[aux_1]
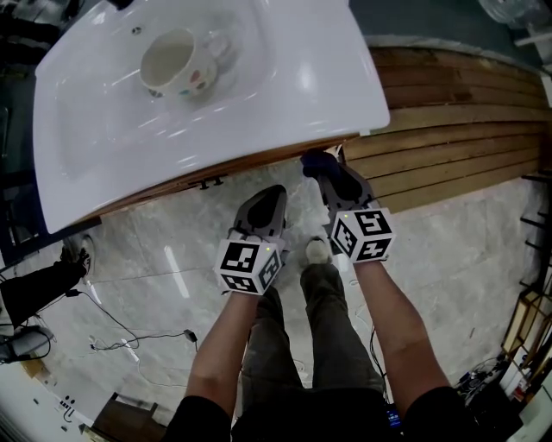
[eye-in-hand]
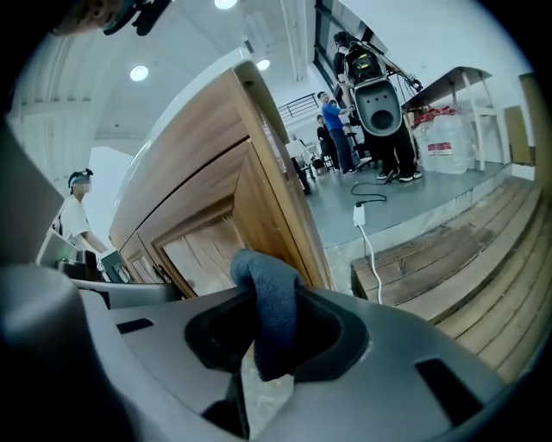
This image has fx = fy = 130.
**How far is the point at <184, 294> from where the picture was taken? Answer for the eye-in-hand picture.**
About 207 millimeters from the camera.

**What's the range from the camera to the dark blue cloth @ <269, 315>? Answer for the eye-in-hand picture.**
Its depth is about 75 millimeters.

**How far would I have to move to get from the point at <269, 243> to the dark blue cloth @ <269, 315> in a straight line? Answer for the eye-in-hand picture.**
About 64 millimeters, straight-line.

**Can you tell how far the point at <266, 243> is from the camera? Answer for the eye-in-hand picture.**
Around 125 millimeters.

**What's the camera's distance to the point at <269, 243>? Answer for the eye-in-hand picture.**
The depth is 124 millimeters.

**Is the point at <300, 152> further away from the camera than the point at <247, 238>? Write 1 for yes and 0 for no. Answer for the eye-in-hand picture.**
1

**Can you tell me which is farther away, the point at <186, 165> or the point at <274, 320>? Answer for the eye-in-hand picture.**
The more distant is the point at <186, 165>.

